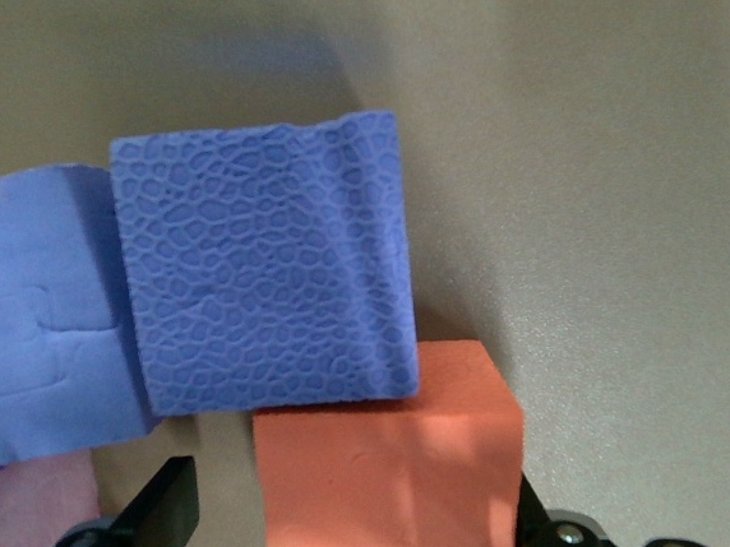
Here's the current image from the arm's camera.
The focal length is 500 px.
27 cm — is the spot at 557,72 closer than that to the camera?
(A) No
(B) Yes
B

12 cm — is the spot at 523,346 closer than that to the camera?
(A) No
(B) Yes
A

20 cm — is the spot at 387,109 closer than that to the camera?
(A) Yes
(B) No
A

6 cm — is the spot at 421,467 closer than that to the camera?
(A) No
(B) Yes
A

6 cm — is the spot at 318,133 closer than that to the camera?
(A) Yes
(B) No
B

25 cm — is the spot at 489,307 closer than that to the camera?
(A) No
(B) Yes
B

